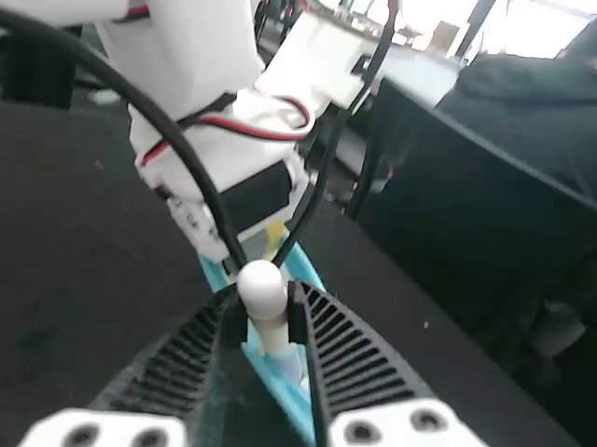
farther target (the smooth marker at pixel (262, 287), the spot at pixel (175, 287))	the spot at pixel (175, 287)
less depth (the spot at pixel (424, 139) vs the spot at pixel (154, 243))	the spot at pixel (154, 243)
camera distance the spot at pixel (440, 273) minus the spot at pixel (125, 154)	22.8 cm
3D distance between the spot at pixel (125, 154) and the smooth marker at pixel (262, 287)	48.5 cm
the spot at pixel (511, 196) depth estimate	64.1 cm
the spot at pixel (45, 382) depth (from camera)	27.2 cm
